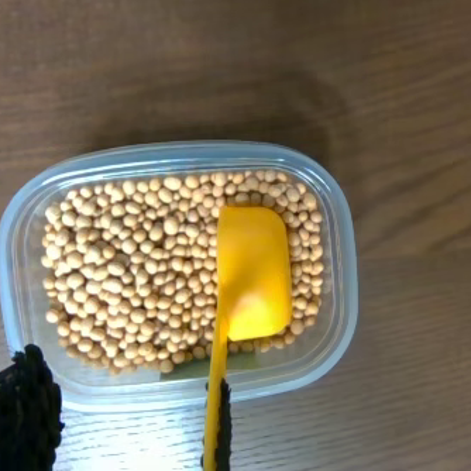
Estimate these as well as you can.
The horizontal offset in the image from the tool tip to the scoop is 0.8 cm to the left.
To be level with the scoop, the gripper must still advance 11.8 cm.
